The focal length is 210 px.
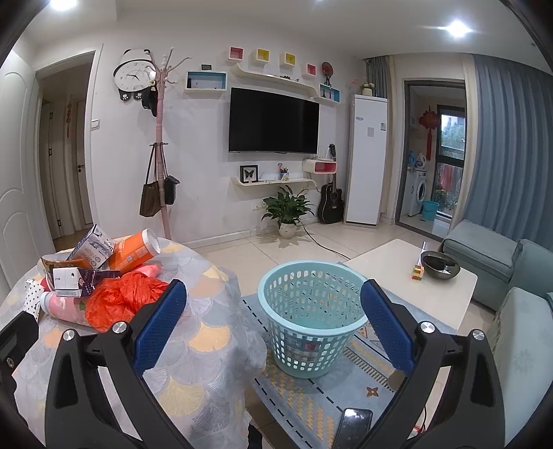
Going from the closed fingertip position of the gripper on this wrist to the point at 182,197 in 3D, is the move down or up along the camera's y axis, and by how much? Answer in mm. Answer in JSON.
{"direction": "up", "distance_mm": 287}

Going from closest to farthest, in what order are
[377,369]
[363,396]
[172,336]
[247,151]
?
[172,336] → [363,396] → [377,369] → [247,151]

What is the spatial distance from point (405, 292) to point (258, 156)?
1.786 meters

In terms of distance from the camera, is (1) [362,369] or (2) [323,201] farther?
(2) [323,201]

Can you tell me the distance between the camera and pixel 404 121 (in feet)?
7.586

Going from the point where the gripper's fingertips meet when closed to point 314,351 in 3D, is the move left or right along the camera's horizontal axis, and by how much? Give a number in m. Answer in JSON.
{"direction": "right", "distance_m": 0.078}

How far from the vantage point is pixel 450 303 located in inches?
26.27

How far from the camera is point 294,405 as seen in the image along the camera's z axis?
382mm

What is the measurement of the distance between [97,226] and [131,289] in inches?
5.70

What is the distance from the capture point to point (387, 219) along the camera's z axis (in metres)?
2.836

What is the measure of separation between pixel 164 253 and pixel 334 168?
2.409 metres

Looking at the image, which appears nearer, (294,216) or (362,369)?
(362,369)

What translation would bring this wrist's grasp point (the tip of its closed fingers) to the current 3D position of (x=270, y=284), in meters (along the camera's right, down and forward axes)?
(-0.014, 0.109, 0.377)

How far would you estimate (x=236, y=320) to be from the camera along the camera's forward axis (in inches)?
10.93

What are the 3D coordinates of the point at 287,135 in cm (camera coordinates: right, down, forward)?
(11.8, -93.1, 209.6)

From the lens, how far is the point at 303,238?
7.537 feet

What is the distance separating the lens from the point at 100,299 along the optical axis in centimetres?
18.7

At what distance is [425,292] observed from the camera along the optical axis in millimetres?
771

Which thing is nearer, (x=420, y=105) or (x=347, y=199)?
(x=347, y=199)

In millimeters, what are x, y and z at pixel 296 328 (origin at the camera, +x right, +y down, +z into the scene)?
(35, 183, 345)

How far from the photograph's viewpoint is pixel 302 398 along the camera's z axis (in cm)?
40.1

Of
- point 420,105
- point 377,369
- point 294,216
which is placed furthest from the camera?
point 420,105

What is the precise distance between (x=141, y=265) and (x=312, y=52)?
2.799m

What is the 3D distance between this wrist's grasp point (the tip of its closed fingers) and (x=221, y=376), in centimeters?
15.9

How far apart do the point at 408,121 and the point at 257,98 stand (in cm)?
215.8

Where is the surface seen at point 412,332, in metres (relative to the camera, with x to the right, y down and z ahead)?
(0.054, 0.043, 0.064)

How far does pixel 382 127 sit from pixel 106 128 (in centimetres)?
293.6
